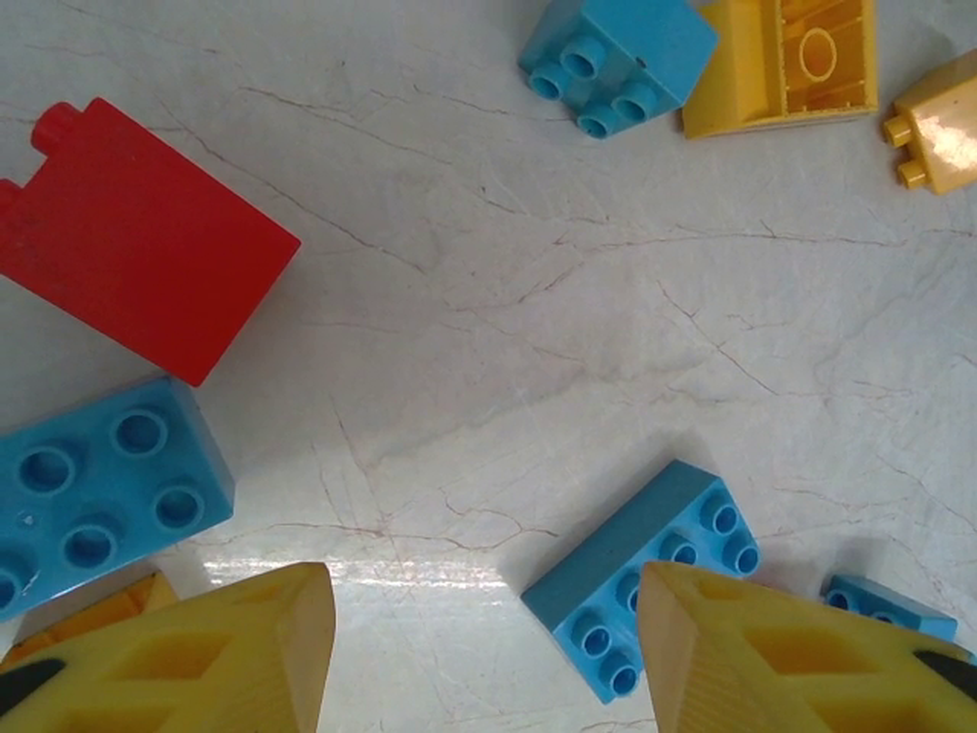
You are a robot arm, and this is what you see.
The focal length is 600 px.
Query: So in this frame, is the gripper off to the left or the right of the blue brick at pixel x=626, y=573?
Result: left
Query: Using the red brick at pixel x=139, y=235 as the anchor, say whether the blue brick at pixel x=626, y=573 is right or left of it in the image.
Result: right
Query: Vertically in the image, from the blue brick at pixel x=626, y=573 to the red brick at pixel x=139, y=235: up or down?
Result: up
Query: Is the blue brick at pixel x=626, y=573 at a larger or smaller distance from the camera than the red brick at pixel x=139, y=235? Say farther or closer.
Result: farther
